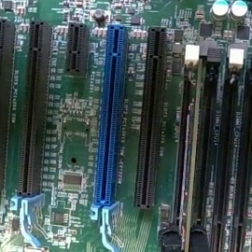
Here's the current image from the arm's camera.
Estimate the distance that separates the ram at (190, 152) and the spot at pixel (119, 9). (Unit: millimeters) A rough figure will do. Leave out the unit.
83

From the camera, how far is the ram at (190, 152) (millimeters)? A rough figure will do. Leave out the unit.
186

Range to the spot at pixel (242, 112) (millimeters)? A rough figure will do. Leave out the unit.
182

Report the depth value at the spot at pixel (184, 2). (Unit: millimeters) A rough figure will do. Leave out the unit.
191

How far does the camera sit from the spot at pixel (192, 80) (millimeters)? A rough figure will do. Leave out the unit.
185

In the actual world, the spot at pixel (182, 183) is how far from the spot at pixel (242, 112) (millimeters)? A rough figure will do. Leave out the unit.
47

